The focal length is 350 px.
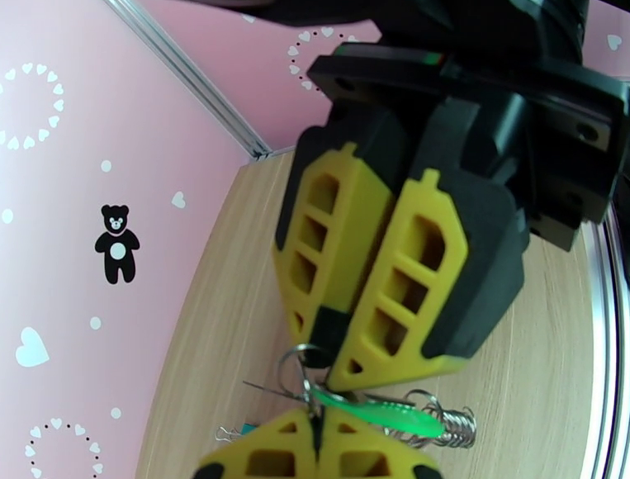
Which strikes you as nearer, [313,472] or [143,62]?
[313,472]

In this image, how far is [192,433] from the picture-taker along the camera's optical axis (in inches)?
18.71

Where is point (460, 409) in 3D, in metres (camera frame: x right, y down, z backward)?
(0.154, 0.178, -0.309)

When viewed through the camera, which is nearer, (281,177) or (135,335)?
(135,335)

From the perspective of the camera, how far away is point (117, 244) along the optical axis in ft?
1.862

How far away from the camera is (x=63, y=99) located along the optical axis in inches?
18.32

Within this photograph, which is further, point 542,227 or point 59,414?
point 59,414

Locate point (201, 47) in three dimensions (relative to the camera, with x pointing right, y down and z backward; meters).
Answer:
(-0.247, -0.417, -0.630)

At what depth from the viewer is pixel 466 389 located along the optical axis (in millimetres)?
318

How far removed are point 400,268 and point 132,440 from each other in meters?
0.695

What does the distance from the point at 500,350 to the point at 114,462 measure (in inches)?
26.91

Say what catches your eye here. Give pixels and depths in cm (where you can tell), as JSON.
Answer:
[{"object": "short silvery chain", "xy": [452, 424]}, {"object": "small metal ring", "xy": [296, 368]}, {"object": "green key", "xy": [375, 410], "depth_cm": 9.2}]

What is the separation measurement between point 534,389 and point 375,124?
335 millimetres

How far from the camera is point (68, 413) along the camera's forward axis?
421 millimetres

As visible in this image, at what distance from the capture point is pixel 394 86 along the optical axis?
0.281ft

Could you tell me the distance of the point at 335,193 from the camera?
9.6cm

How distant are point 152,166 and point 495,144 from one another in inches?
27.39

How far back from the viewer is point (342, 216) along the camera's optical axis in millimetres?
88
